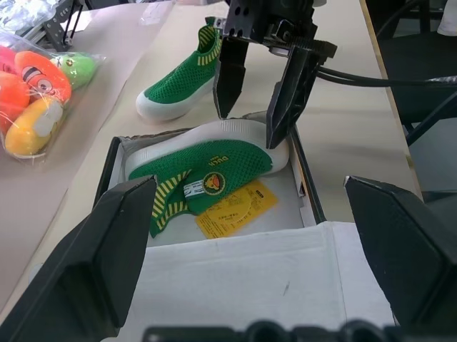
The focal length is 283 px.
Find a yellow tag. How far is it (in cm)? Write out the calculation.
Pixel: (235, 210)
Edge pixels: (204, 233), (267, 189)
Span in pixels = √((267 - 204)² + (233 - 189)²) = 77 px
Physical span ≈ 7.4 cm
Distance = focal length × physical span / span in pixels = 283 × 7.4 / 77 = 27.2 cm
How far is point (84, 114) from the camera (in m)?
0.41
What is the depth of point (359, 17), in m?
0.44
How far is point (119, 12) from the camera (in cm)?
63.2
